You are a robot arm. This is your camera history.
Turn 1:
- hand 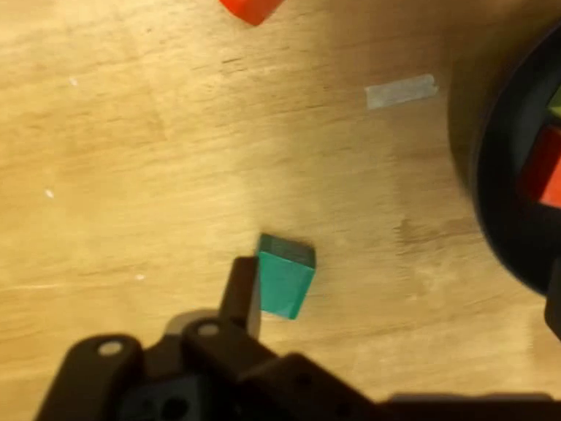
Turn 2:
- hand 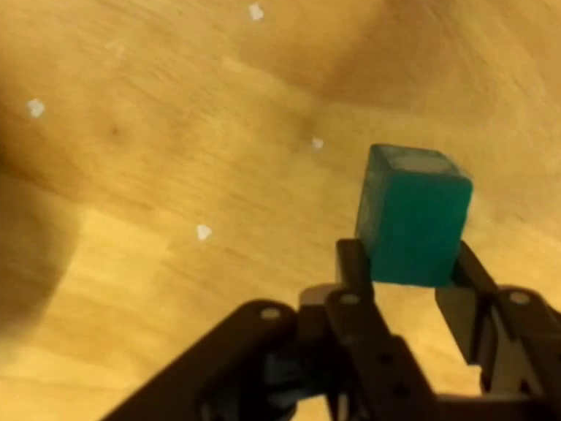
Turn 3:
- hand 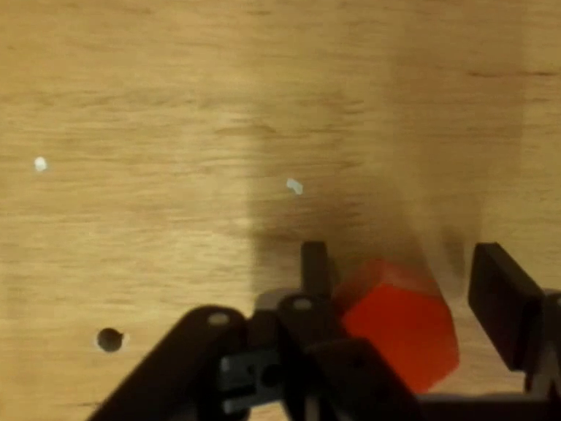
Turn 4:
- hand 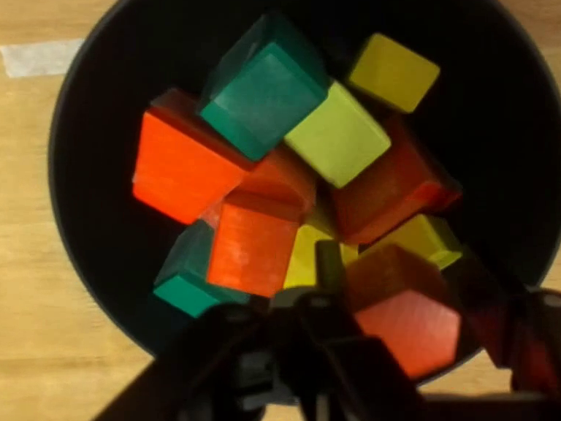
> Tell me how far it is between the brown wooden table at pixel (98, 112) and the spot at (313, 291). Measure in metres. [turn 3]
0.094 m.
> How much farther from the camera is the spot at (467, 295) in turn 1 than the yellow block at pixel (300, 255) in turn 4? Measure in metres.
0.149 m.
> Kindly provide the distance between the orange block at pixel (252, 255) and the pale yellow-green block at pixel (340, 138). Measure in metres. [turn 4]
0.054 m.
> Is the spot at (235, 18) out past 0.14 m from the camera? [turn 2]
Yes.
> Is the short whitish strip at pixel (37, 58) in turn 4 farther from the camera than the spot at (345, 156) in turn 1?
No.
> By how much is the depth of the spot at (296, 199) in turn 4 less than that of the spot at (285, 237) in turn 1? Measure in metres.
0.149 m.
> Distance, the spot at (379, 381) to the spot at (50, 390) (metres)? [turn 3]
0.155 m.
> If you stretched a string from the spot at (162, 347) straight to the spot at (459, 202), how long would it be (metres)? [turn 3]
0.106 m.
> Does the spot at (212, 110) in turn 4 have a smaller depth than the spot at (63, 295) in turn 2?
Yes.
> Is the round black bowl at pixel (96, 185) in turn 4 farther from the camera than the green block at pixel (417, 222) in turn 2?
Yes.
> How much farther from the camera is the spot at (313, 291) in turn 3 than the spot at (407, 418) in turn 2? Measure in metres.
0.054 m.
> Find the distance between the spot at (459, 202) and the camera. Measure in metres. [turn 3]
0.169 m.
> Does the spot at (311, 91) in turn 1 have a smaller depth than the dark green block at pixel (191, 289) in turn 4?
No.
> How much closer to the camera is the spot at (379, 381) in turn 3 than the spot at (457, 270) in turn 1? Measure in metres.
0.262 m.
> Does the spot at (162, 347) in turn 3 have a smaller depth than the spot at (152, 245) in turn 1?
Yes.
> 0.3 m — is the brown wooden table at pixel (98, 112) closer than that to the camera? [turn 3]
Yes.
